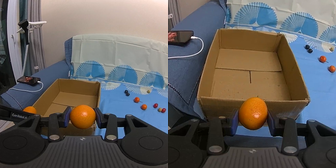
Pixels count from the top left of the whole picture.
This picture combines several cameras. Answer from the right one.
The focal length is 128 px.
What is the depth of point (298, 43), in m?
0.711
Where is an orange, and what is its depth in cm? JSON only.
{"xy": [253, 115], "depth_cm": 13.1}
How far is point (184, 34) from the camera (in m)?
0.364
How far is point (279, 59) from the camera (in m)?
0.559
